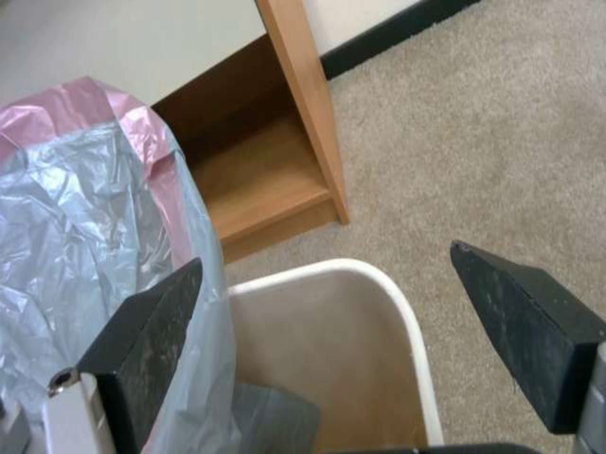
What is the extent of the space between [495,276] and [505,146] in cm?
47.0

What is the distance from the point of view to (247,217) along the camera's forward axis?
0.555 meters

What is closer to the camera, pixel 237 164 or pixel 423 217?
pixel 423 217

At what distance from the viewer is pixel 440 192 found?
489 mm

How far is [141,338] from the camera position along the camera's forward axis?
0.269 feet

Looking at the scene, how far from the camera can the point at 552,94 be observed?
1.585 ft

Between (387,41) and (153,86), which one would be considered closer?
(153,86)

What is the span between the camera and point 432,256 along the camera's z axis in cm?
44.7

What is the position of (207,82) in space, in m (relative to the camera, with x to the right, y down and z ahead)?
(-0.216, -0.247, 0.692)

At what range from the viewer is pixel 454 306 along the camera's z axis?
1.316ft

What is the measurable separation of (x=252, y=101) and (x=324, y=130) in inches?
11.60

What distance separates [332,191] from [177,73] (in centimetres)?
25.0

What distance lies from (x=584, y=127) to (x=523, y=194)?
118 millimetres

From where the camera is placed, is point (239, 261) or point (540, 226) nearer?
point (540, 226)

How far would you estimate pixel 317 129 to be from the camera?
42.4 centimetres

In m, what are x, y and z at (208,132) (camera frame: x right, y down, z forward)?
(-0.230, -0.173, 0.741)

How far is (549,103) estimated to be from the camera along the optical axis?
478mm

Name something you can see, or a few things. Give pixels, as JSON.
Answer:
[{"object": "bag", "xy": [83, 239]}, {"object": "can", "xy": [404, 315]}]
